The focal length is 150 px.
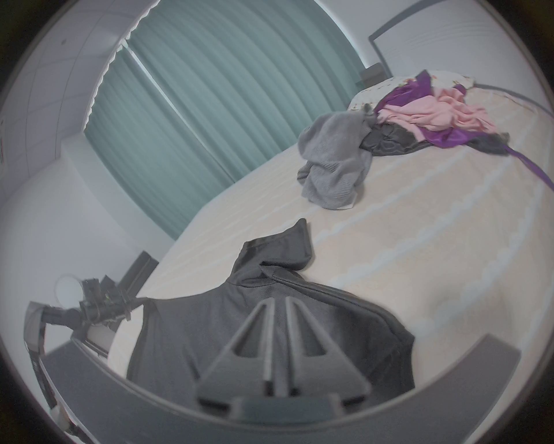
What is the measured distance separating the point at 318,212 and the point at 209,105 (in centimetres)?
154.5

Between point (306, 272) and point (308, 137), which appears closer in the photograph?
point (306, 272)

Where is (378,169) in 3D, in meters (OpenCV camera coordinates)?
(0.193, -0.099, 0.240)

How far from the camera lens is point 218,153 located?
1.401 m

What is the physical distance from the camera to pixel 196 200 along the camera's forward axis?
1.777 meters

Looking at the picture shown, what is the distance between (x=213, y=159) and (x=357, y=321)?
5.590ft

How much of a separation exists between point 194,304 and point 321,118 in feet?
1.471

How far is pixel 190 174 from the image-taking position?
156.2cm

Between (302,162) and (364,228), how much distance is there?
432 mm

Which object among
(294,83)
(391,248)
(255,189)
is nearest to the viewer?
(391,248)

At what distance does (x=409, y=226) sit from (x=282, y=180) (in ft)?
1.360

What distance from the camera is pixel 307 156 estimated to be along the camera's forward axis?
0.271m

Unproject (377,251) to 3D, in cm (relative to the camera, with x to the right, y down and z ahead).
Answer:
(11.1, 3.3, 14.3)

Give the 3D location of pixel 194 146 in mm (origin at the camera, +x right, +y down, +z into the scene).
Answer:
(-869, -801, 1364)

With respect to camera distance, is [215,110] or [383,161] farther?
[215,110]

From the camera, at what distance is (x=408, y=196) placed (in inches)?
6.33

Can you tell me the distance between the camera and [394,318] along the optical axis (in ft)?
0.255

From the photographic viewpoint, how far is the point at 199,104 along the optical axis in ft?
3.603

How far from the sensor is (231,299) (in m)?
0.206

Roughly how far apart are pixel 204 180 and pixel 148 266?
59.84 inches

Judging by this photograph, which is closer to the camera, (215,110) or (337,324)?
(337,324)

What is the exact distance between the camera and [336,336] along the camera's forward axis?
0.316 feet

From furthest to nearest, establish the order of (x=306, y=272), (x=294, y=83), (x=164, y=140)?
(x=164, y=140)
(x=294, y=83)
(x=306, y=272)
